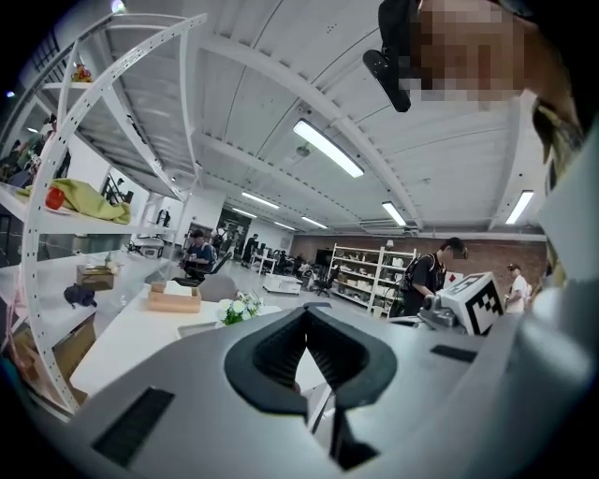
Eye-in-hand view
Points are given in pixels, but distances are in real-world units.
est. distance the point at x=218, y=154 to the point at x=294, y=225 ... 338 centimetres
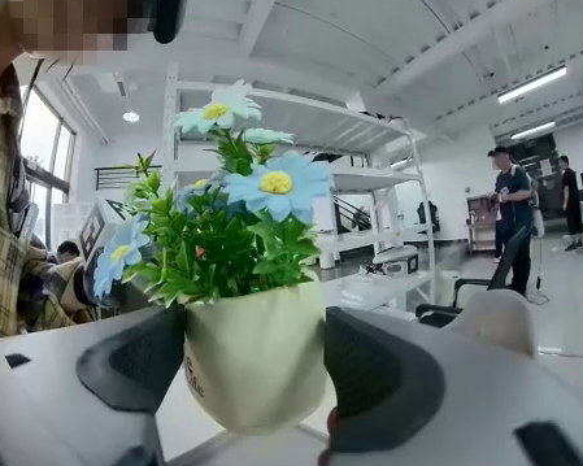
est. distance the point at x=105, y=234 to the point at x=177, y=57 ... 217 centimetres
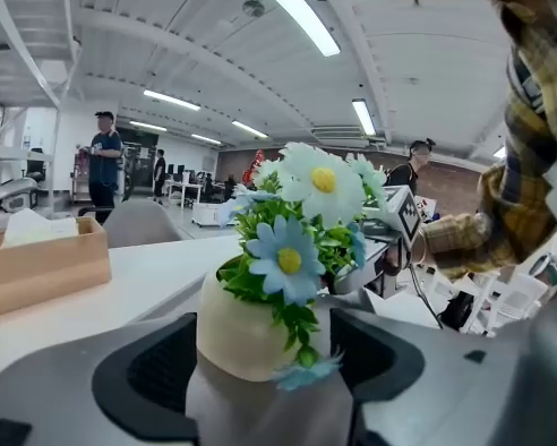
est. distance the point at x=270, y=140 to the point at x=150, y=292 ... 519 centimetres
